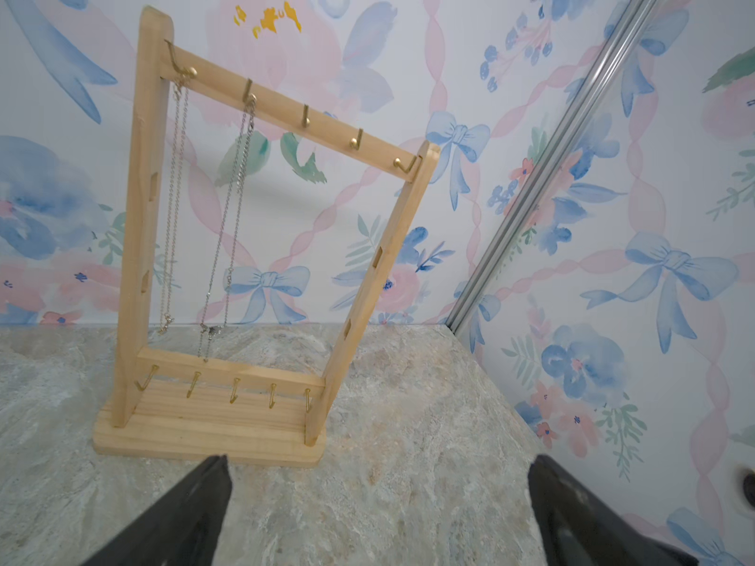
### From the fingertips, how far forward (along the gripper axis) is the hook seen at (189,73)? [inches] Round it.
Approx. 8 in.

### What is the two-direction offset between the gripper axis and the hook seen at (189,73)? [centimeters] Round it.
13 cm left, 11 cm up.

